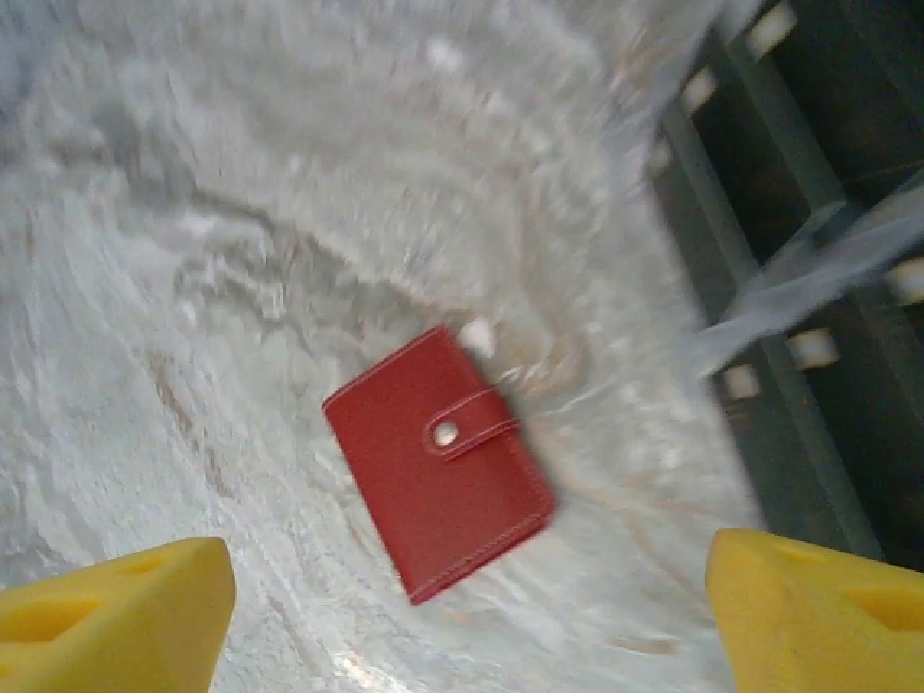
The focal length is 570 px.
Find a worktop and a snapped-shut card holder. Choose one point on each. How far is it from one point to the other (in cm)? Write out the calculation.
Worktop: pixel (217, 217), depth ≈ 37.5 cm
Snapped-shut card holder: pixel (441, 498), depth ≈ 24.5 cm
Offset across the image ≈ 21.7 cm
Depth offset = 37.5 − 24.5 = 13.0 cm
Straight-line distance = √(offset across the image² + depth offset²) = √(21.7² + 13.0²) = 25.3 cm
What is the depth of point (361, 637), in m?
0.259
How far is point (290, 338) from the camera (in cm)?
32.2
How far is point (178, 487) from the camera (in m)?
0.325
